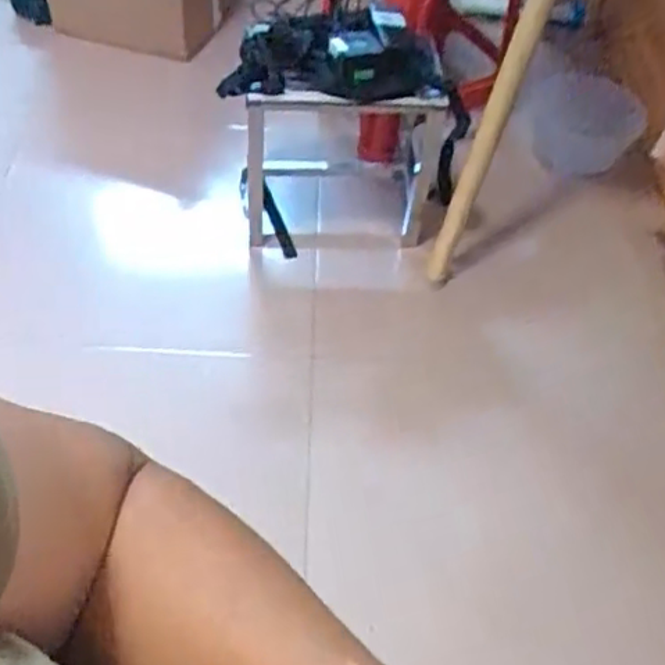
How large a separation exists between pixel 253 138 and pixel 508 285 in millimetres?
510

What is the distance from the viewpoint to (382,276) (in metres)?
1.519

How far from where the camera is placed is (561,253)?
145.4 centimetres

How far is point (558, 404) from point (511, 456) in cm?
11.7

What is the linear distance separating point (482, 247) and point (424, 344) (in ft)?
0.763

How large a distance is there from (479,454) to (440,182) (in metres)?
0.472

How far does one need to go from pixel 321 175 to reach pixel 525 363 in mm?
522

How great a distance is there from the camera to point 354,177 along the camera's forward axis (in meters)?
1.529

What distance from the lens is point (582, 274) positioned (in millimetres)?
1423

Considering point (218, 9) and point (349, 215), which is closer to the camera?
point (349, 215)

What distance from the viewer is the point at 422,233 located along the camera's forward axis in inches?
58.61

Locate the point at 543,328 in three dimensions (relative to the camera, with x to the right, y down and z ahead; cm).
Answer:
(35.6, -0.6, 138.8)

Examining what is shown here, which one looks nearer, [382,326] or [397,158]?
[382,326]

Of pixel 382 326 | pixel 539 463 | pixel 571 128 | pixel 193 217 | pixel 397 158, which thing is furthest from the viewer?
pixel 193 217

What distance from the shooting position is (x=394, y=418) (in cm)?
132.8

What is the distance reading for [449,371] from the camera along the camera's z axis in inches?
53.69

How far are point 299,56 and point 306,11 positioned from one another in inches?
3.38

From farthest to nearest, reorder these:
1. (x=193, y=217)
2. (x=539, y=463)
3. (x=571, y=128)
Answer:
1. (x=193, y=217)
2. (x=571, y=128)
3. (x=539, y=463)

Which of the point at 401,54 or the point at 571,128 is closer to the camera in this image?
the point at 401,54

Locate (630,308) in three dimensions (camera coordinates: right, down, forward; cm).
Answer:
(48.8, -3.8, 135.3)

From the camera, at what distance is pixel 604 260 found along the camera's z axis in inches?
56.36

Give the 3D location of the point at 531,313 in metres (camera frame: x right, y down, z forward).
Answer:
(0.339, -0.032, 1.409)

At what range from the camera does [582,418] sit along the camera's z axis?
1.283 meters
